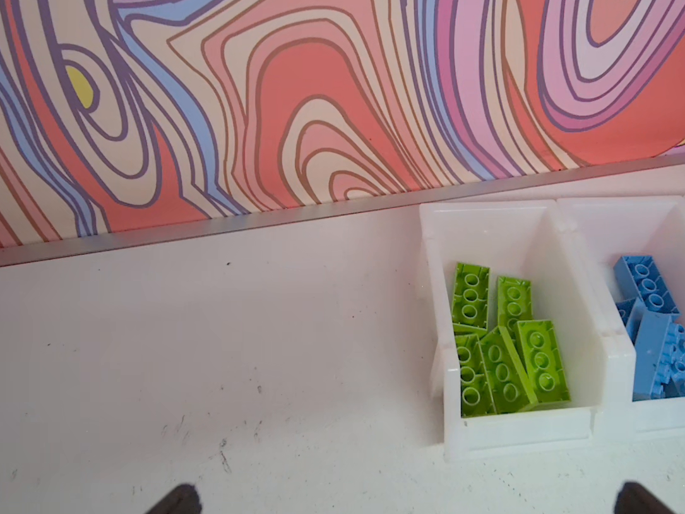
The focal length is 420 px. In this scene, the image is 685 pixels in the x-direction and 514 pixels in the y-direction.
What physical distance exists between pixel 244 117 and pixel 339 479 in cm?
30.5

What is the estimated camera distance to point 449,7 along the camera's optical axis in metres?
0.370

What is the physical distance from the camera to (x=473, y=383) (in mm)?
317

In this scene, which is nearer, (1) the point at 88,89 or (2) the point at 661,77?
(1) the point at 88,89

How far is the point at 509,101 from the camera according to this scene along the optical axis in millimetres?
441

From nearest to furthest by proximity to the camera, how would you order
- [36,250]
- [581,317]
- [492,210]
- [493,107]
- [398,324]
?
[581,317]
[492,210]
[398,324]
[493,107]
[36,250]

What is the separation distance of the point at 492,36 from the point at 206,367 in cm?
37.9

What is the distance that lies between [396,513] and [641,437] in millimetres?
182

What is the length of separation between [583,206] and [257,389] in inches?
12.19

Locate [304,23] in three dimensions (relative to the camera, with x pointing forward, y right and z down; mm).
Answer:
(367, -28, -182)

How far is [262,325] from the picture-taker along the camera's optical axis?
386mm

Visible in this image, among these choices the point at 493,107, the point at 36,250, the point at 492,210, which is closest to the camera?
the point at 492,210

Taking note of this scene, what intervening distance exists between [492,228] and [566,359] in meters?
0.119

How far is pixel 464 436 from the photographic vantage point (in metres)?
0.274

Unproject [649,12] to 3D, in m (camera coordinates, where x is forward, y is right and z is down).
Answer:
(0.392, 0.312, -0.232)

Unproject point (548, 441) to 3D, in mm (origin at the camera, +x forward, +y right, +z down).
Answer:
(274, 145, 120)

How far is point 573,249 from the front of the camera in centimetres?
31.5

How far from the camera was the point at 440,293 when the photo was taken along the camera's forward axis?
0.987ft

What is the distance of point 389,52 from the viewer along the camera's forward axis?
0.392 metres

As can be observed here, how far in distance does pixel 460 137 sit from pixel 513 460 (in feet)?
1.036

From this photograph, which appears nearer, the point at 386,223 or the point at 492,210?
the point at 492,210

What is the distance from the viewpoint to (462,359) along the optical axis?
33.2cm

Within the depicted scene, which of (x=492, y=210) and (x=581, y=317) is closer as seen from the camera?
(x=581, y=317)
